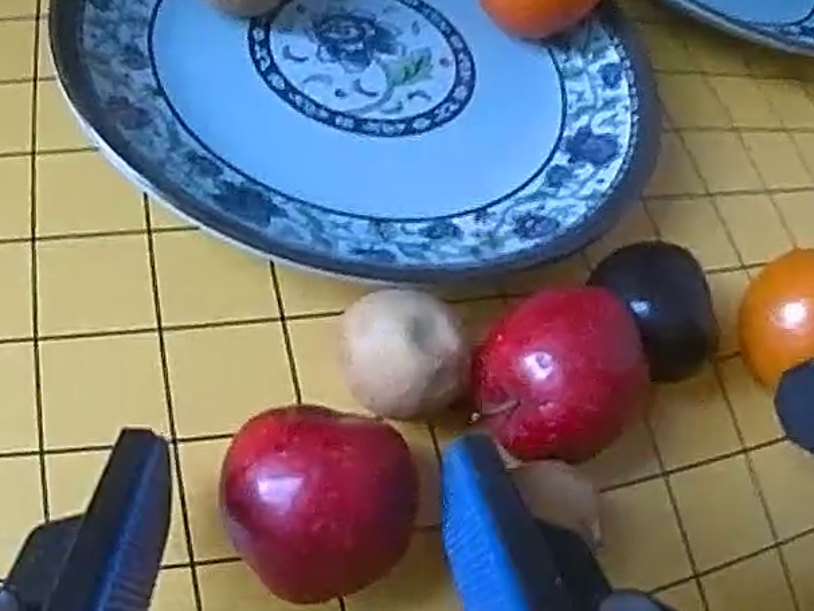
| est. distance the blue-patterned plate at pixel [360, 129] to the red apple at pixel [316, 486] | 9.3 cm |
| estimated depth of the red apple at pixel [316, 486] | 11.1 cm |
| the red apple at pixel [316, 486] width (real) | 2.9 cm |
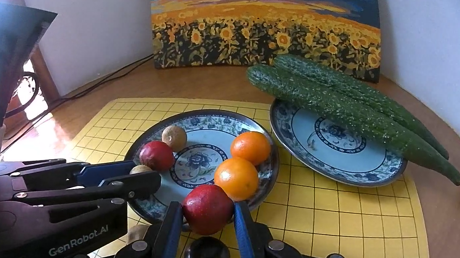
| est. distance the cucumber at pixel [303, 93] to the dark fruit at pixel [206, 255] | 17.8 cm |
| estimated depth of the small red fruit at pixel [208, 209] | 11.1 cm |
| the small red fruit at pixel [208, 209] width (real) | 2.8 cm |
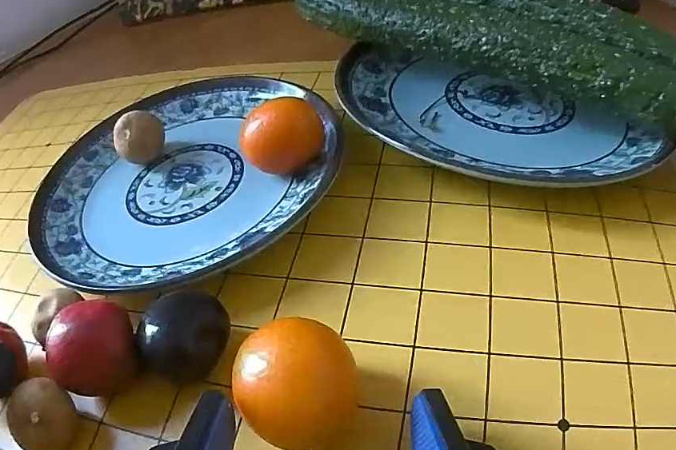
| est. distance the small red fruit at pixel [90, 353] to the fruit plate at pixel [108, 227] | 8.5 cm |
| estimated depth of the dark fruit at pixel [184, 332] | 13.7 cm |
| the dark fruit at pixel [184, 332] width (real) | 2.7 cm |
